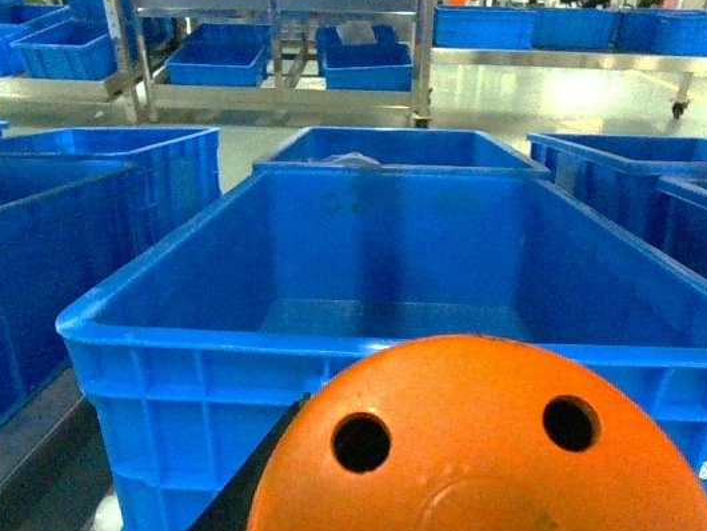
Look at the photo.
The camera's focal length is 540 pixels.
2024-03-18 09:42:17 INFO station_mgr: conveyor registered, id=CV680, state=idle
> How far are point (218, 363) and the round orange cap at (492, 491) from each other (m)? Answer in a sentence.
A string stretched from point (218, 363) to the round orange cap at (492, 491) would measure 0.168m.
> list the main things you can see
Several blue plastic bins, metal racks holding more bins, a shiny floor, and a rounded orange part with two dark holes in the foreground.
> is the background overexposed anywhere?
Yes, the floor toward the top right is bright and looks washed out.
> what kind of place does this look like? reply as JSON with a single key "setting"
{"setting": "indoor industrial or warehouse-type area"}
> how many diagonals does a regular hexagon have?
A regular hexagon has 9 diagonals.
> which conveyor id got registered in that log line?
The registered conveyor id is CV680.
